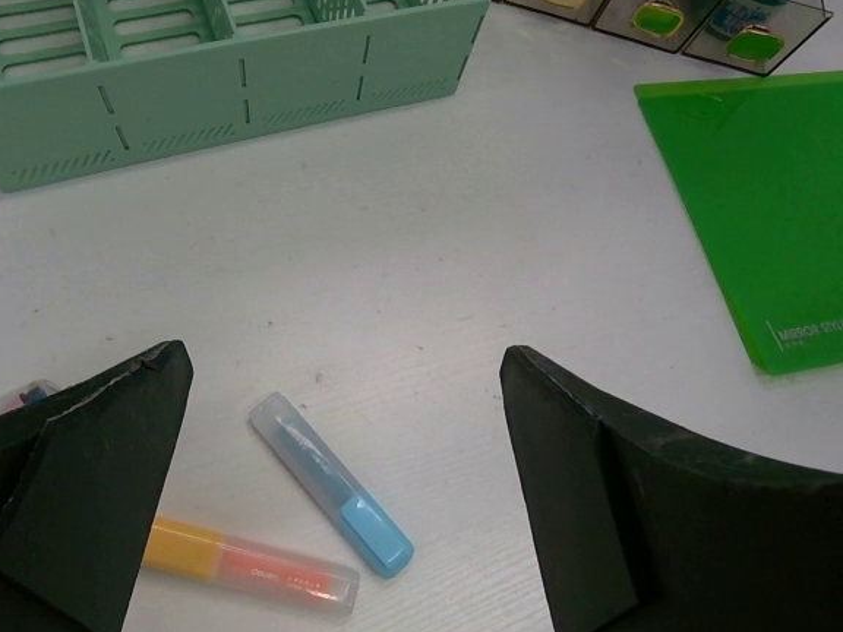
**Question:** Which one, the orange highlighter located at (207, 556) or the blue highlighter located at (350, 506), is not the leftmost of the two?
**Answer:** The blue highlighter.

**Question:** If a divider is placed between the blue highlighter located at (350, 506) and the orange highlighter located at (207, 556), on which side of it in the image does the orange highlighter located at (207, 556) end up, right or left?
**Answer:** Left.

